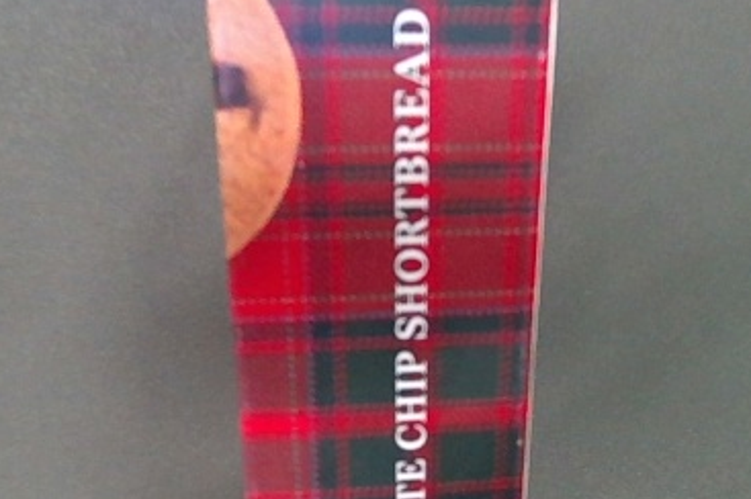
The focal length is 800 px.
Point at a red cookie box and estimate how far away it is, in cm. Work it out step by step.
Pixel: (389, 383)
Edges: (238, 375), (533, 375)
Apparent span = 533 - 238 = 295 px
Real span ≈ 4.0 cm
Depth = focal length × real span / apparent span = 800 × 4.0 / 295 = 10.8 cm
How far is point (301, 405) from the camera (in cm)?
10.6
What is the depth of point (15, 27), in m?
0.165
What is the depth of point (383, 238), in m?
0.100
